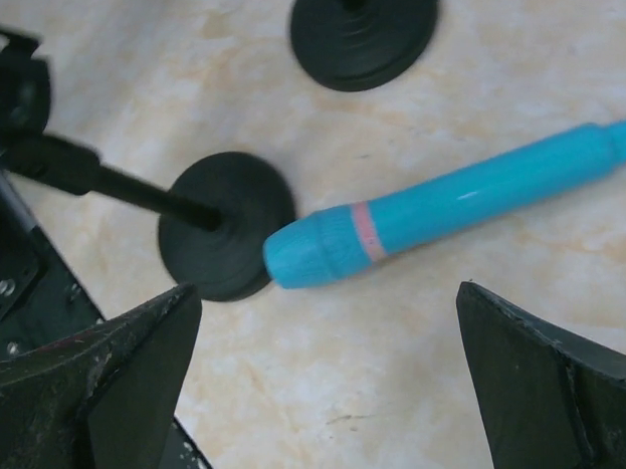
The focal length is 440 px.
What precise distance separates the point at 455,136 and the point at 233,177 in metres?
0.16

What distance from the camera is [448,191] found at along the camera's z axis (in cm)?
23.6

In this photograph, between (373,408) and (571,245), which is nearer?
(571,245)

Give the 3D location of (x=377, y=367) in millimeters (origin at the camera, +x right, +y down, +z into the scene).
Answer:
(40, 82, 267)

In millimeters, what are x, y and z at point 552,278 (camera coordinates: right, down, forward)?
(136, 25, 238)

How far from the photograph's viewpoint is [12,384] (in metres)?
0.07

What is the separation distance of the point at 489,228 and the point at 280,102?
18.1 cm

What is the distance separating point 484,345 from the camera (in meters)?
0.12

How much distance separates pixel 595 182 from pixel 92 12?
18.74 inches

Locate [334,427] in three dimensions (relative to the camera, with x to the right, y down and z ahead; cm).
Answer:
(1.4, 12.1, 27.1)

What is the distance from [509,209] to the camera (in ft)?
0.77

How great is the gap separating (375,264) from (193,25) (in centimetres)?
27.2

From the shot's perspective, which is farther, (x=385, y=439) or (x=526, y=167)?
(x=385, y=439)

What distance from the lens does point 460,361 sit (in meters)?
0.25

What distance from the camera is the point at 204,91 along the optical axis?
367 mm

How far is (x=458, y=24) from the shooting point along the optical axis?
11.41 inches

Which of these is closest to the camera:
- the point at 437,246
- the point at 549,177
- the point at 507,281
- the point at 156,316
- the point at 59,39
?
the point at 156,316

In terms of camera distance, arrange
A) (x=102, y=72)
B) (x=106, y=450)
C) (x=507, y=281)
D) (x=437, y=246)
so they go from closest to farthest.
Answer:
(x=106, y=450) < (x=507, y=281) < (x=437, y=246) < (x=102, y=72)

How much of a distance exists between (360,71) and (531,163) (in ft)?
0.44

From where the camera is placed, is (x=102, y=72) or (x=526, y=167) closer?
(x=526, y=167)

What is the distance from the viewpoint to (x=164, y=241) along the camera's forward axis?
1.094ft

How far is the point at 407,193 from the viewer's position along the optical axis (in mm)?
245

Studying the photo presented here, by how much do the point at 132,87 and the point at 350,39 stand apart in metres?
0.21
